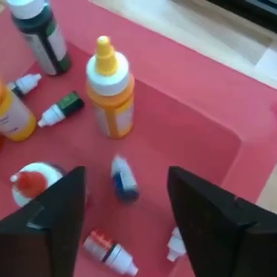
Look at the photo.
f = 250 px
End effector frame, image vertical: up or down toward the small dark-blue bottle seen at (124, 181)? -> Should be down.
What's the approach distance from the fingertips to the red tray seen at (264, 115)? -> The red tray seen at (264, 115) is 10.5 centimetres ahead.
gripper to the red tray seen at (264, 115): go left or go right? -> Confirmed: right.
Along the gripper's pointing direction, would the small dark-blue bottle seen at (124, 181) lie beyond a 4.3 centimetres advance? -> Yep.
